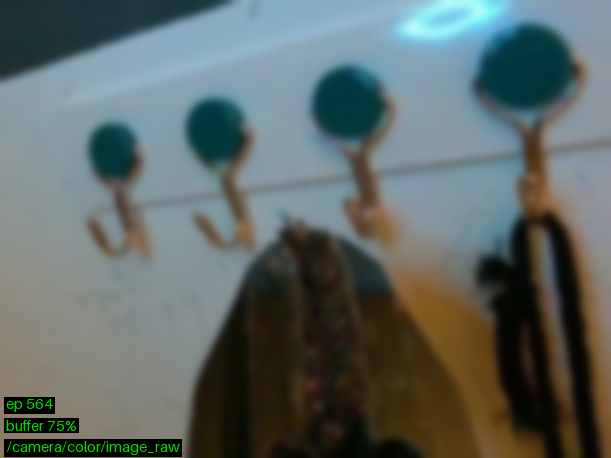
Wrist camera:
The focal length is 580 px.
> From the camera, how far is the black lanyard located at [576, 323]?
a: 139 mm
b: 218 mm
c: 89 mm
a
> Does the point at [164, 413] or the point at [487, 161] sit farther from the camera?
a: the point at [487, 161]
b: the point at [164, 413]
b
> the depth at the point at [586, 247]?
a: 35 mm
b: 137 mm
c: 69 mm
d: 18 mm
b
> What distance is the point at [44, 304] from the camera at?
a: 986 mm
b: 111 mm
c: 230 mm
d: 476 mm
c
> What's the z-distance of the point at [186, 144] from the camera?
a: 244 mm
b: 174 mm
b
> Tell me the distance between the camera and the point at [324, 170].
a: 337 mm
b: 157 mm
b
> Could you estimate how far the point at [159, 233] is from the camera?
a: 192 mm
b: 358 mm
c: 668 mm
a
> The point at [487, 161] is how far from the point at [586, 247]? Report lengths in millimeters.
28 mm
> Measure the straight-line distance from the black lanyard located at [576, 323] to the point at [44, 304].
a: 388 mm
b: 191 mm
b
